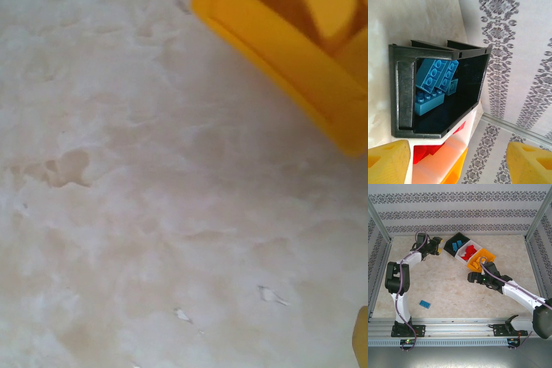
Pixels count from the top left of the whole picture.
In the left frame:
fingertip plane to the orange bin near x=284, y=58	4.3 inches
TCP lateral offset to the orange bin near x=284, y=58	2.0 inches to the right
